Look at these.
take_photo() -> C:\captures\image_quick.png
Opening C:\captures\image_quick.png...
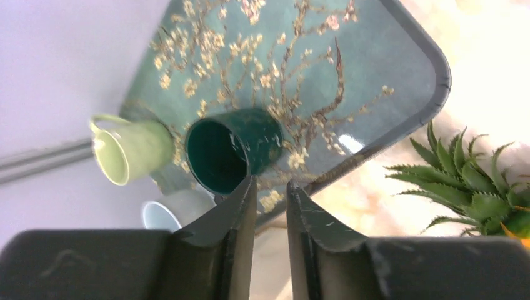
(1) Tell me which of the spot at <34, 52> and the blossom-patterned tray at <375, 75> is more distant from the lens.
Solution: the spot at <34, 52>
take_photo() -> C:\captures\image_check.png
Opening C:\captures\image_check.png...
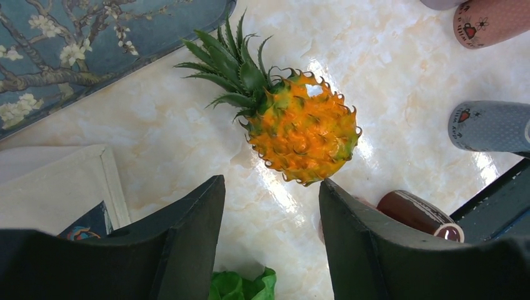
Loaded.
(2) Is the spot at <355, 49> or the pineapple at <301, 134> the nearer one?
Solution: the pineapple at <301, 134>
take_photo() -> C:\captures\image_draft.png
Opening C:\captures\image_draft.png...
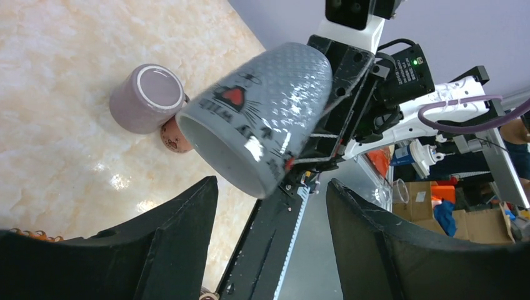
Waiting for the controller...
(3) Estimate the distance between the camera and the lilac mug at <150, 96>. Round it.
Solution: roughly 39 cm
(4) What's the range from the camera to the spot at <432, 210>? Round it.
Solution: roughly 260 cm
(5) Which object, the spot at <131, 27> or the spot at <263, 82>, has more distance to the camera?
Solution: the spot at <131, 27>
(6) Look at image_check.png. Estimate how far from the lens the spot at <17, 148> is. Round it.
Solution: roughly 27 cm
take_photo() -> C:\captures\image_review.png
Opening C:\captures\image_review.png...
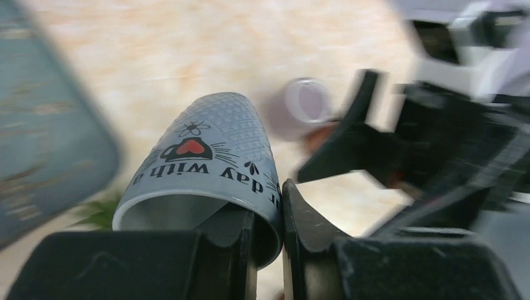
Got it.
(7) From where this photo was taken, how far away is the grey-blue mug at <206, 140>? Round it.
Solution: roughly 11 cm
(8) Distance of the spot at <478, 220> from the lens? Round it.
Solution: roughly 17 cm
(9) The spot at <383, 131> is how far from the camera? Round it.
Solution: roughly 25 cm
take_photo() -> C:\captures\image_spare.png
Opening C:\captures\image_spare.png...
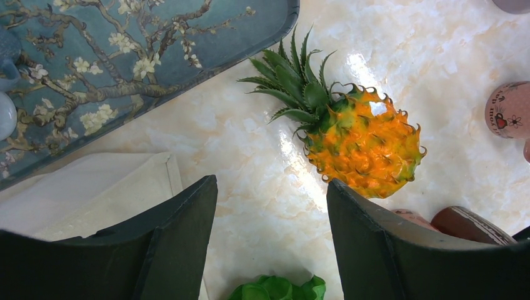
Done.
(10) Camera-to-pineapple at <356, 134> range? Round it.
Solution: roughly 23 cm
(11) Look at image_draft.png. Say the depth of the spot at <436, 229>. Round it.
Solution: roughly 264 cm
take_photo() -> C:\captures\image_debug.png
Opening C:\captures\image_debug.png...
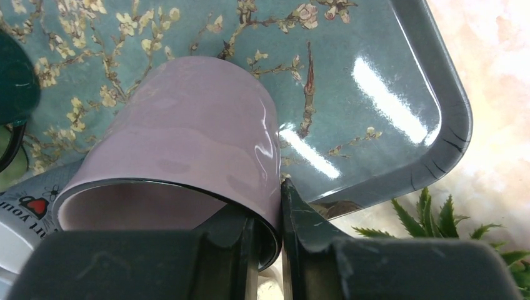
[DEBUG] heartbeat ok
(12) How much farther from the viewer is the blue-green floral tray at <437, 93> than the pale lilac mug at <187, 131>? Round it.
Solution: roughly 6 cm
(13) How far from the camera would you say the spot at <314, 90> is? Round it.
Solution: roughly 18 cm
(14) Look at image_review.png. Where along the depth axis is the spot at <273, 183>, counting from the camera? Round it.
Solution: roughly 12 cm
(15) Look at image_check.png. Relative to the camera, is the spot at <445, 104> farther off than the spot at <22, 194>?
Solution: yes
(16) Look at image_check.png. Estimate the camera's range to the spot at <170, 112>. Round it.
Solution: roughly 30 cm
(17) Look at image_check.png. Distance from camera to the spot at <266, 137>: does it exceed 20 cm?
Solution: yes
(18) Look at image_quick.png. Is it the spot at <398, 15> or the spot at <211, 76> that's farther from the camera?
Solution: the spot at <211, 76>
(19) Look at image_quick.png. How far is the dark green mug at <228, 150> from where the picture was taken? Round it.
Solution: roughly 34 cm
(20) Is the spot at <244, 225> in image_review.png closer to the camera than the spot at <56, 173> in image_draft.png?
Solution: yes
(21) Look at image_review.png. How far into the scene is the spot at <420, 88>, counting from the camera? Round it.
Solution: roughly 22 cm
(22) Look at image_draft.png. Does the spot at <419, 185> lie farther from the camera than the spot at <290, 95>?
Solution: yes
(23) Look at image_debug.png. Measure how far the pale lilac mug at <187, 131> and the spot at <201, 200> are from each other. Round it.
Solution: roughly 6 cm
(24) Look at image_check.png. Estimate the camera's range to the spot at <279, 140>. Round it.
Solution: roughly 24 cm
